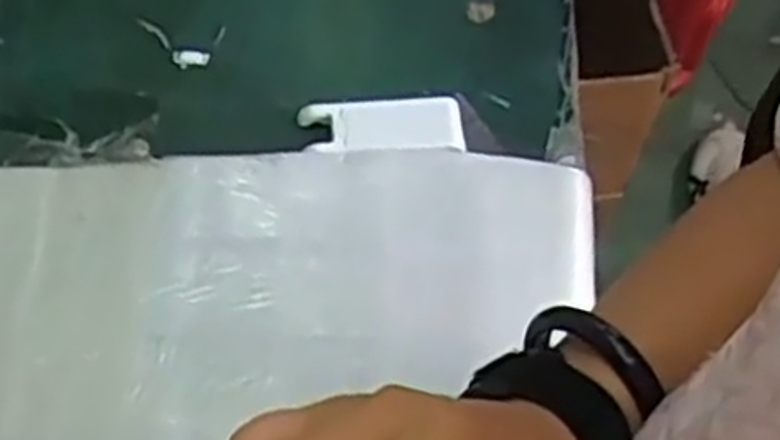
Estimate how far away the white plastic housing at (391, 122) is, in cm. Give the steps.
Opposite edges: (299, 125), (462, 123)
Actual size ~ 10.5 cm
Apparent size = sqrt((462 - 299)**2 + (125 - 123)**2) = 163 px
Focal length ~ 1080 px
Distance = focal length * actual size / apparent size = 1080 * 10.5 / 163 = 69.6 cm
